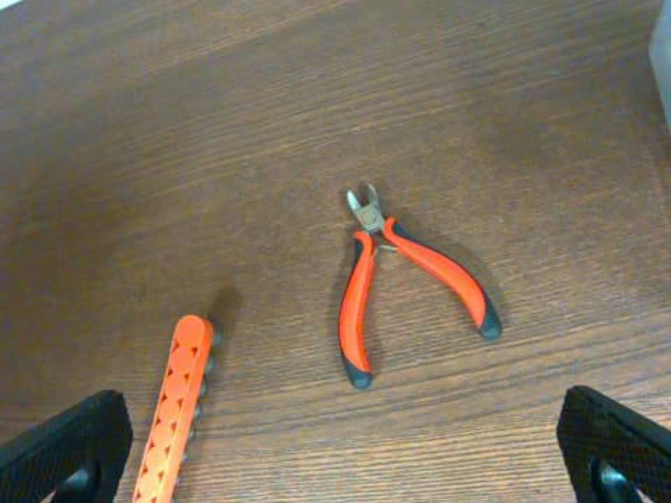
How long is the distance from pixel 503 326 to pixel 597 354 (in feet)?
0.140

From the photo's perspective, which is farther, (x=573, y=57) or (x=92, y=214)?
(x=92, y=214)

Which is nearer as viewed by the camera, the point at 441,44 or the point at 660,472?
the point at 660,472

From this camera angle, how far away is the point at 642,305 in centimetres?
20.4

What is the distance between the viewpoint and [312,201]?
27.7cm

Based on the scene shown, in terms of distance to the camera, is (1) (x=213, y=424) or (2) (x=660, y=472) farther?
(1) (x=213, y=424)

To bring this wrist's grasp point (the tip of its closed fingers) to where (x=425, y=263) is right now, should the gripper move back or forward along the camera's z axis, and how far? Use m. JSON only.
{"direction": "forward", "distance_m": 0.138}

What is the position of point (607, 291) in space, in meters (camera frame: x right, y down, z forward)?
(0.129, 0.019, 0.211)

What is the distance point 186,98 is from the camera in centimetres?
33.7

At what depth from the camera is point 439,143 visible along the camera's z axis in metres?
0.260

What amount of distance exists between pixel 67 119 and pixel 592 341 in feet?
1.336

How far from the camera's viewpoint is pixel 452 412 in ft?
0.720

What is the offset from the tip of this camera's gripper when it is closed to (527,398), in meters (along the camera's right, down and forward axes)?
(0.089, 0.035, 0.115)

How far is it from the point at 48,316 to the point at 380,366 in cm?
24.3

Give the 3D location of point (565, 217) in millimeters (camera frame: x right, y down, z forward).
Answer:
(117, -17, 226)

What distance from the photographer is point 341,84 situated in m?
0.294

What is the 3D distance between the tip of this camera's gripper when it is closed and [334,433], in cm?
15.3

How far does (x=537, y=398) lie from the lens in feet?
0.685

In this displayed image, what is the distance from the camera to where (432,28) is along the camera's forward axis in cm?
28.3

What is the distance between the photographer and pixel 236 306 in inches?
10.83

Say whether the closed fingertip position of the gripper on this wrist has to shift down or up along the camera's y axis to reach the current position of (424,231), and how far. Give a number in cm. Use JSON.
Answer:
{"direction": "up", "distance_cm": 4.5}

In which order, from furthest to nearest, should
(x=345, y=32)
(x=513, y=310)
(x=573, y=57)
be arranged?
(x=345, y=32), (x=573, y=57), (x=513, y=310)

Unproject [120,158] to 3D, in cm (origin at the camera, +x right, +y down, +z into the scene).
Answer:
(-16.0, -6.9, 34.2)

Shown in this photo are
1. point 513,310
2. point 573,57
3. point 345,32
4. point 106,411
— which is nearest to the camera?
point 106,411

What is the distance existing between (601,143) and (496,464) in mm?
169

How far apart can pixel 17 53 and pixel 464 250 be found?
1.472ft

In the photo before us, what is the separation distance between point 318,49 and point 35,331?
0.915 feet
